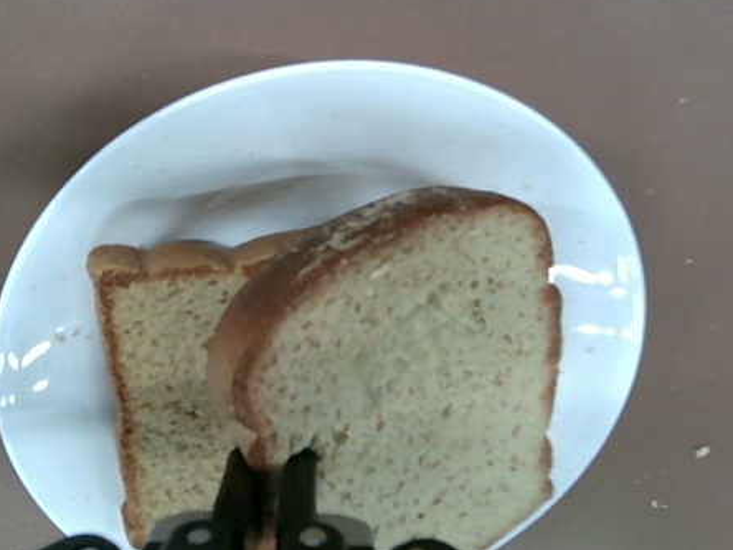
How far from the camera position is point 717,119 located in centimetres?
24.2

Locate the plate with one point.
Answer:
(331,124)

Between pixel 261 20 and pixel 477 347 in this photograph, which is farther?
pixel 261 20

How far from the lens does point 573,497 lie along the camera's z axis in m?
0.322

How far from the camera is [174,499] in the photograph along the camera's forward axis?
0.217 meters

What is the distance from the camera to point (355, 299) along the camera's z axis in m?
0.144

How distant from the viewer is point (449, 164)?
201 millimetres

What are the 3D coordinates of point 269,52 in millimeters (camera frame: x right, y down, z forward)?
(-31, -70, 197)

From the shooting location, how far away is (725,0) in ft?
0.728

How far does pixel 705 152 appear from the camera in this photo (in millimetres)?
248

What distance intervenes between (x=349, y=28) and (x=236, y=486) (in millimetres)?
139

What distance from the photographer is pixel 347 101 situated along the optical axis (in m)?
0.183

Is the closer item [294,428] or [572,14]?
[294,428]

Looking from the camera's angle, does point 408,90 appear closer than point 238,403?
No

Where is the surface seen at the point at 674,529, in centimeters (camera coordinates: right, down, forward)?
(16.1, 13.4, 35.0)

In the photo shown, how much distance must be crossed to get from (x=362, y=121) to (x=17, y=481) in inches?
7.92

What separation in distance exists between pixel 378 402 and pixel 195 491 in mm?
98

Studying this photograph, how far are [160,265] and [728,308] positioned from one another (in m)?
0.239
